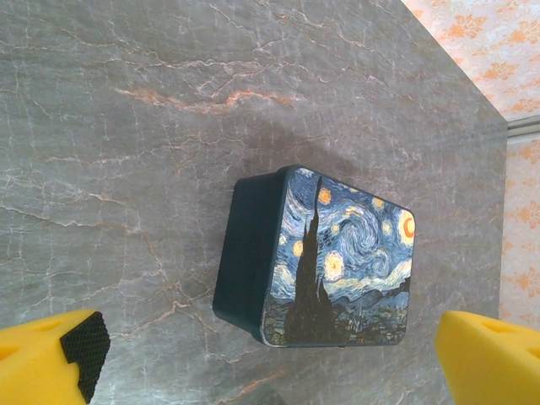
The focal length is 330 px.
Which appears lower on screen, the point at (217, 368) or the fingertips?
the point at (217, 368)
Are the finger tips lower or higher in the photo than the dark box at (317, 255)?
lower
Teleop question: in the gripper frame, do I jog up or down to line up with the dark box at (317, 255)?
down
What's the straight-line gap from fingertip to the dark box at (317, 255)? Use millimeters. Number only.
160
